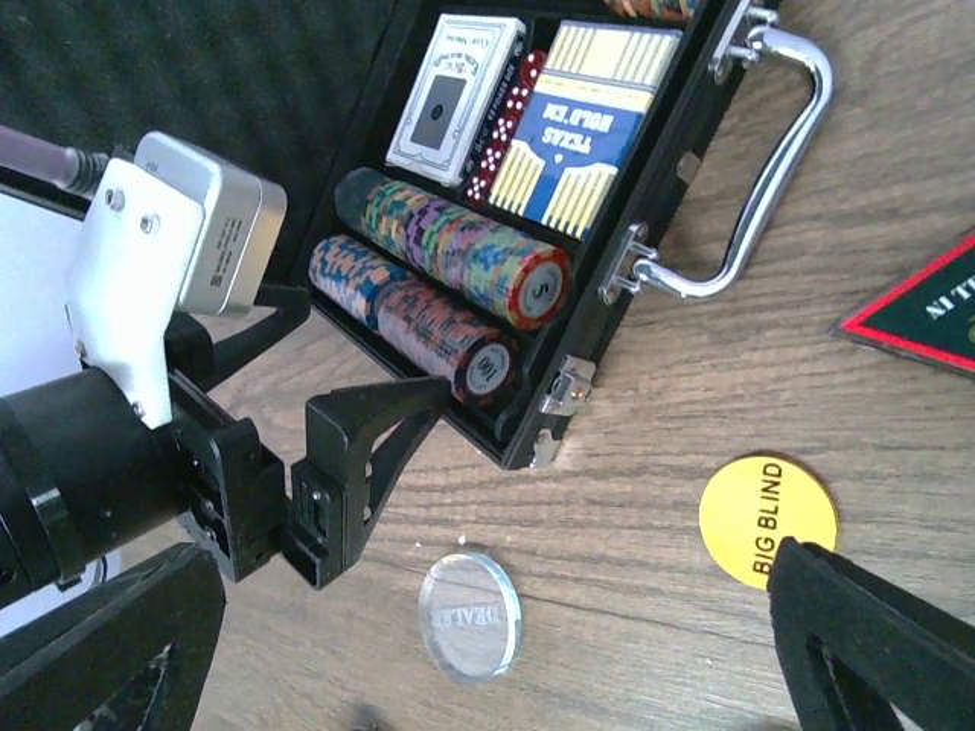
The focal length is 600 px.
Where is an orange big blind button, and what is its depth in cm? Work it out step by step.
Pixel: (767, 518)
Opposite edges: (708, 549), (823, 481)
Size in pixels = √((823 − 708)² + (549 − 481)²) = 134 px
True size ≈ 4.8 cm
Distance from the camera = focal length × true size / size in pixels = 600 × 4.8 / 134 = 21.5 cm
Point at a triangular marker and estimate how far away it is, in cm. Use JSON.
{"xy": [930, 305], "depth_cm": 18.5}
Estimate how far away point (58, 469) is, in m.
0.16
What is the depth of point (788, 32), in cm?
23.7
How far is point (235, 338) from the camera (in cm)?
27.2
